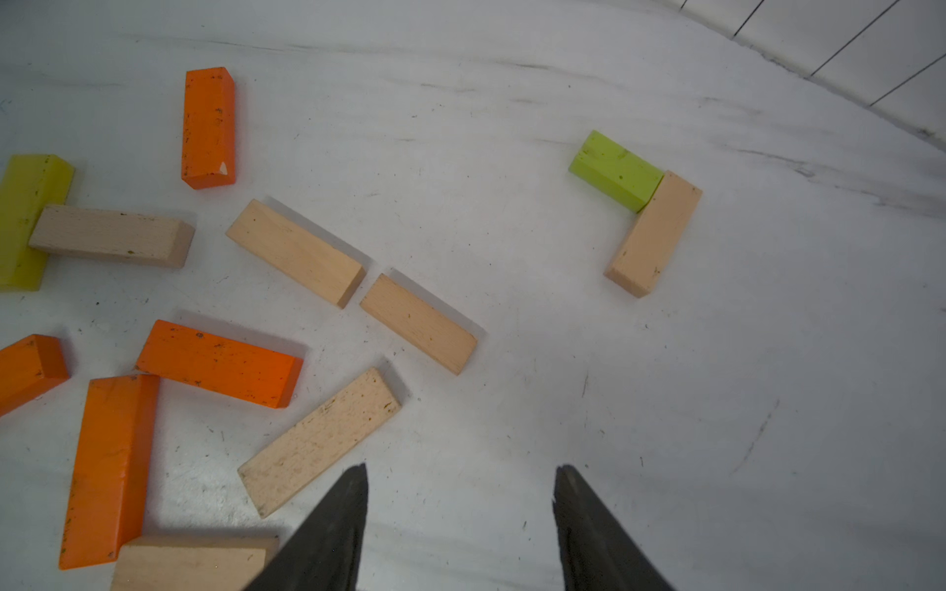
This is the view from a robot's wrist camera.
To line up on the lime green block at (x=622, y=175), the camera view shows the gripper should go up.
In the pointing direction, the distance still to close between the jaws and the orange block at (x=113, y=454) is 61 millimeters.
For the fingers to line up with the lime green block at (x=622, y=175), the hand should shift 115 millimeters right.
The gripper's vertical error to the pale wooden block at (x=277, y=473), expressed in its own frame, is 74 millimeters down.
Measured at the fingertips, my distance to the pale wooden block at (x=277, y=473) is 138 millimeters.
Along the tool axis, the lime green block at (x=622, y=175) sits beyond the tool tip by 188 millimeters.
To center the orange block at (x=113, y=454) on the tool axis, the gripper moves 190 millimeters left and 65 millimeters down.
